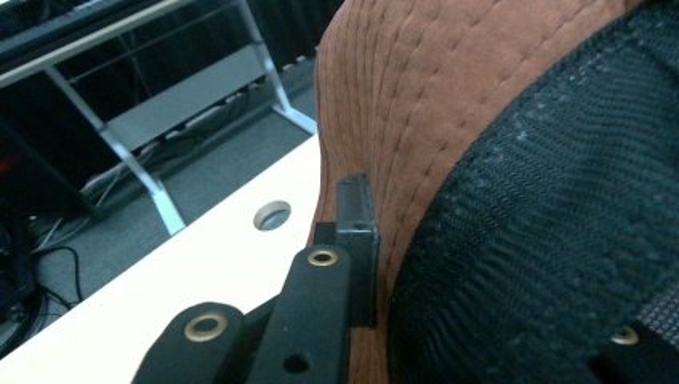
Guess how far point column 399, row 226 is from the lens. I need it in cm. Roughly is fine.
8
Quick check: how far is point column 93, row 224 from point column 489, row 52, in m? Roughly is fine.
1.96
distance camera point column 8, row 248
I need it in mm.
1437
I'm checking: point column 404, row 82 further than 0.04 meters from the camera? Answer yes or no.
Yes.
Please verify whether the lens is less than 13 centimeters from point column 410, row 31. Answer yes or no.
Yes.
